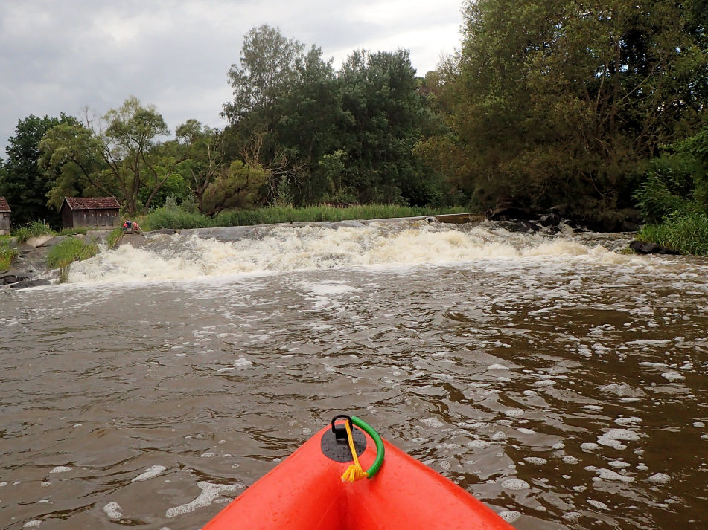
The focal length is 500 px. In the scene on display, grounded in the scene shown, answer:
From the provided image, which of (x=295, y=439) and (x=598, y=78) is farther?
(x=598, y=78)

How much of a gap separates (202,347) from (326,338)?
1.15m

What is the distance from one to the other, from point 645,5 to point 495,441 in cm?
1615

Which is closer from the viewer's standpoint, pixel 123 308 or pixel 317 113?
pixel 123 308

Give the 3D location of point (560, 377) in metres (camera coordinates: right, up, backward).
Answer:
(1.39, -0.75, -3.43)

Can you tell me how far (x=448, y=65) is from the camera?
20.4 meters

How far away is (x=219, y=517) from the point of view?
1.45 meters

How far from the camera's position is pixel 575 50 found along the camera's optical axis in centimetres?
1478

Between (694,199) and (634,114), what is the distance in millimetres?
4238

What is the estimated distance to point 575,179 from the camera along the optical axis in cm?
1638

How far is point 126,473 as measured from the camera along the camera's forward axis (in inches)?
92.2

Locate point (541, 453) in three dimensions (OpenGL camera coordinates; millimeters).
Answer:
(885, -890, -2421)

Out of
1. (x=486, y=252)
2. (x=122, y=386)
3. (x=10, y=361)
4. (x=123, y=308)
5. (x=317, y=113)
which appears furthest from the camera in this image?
(x=317, y=113)

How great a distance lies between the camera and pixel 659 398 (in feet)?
9.88

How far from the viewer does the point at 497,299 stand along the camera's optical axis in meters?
6.29

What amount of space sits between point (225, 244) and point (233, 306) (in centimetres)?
618

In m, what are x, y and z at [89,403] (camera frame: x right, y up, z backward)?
(-1.76, -0.92, -3.25)

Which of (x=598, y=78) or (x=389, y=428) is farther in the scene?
(x=598, y=78)

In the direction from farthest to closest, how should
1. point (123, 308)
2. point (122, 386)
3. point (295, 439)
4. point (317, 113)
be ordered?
point (317, 113) > point (123, 308) > point (122, 386) > point (295, 439)

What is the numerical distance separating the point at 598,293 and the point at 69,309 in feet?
23.3

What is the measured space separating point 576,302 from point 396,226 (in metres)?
8.80

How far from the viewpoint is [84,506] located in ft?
6.81

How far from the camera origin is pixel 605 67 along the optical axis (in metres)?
15.1
